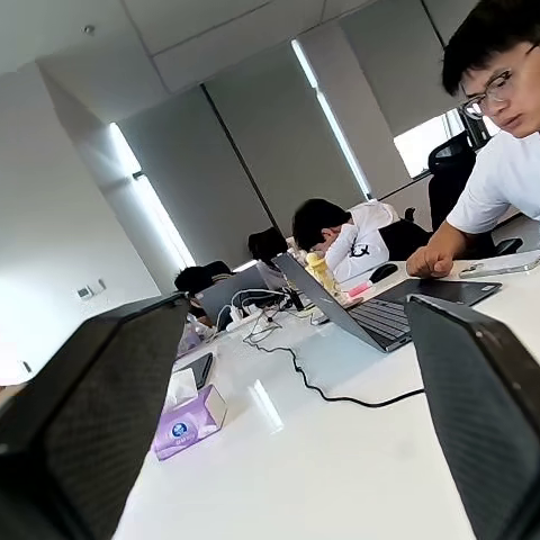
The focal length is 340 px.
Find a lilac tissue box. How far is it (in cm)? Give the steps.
Location: (190, 422)
Opposite edges: (176, 407), (198, 441)
Size in the image = √((198 − 176)² + (441 − 407)²) = 40 px
True size ≈ 7.5 cm
Depth = focal length × true size ÷ size in the image = 340 × 7.5 ÷ 40 = 63.8 cm
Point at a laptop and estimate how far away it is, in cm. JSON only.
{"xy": [388, 326], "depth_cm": 68.8}
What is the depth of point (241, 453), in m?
0.52
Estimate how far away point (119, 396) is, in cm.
6.6
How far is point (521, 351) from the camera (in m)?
0.06
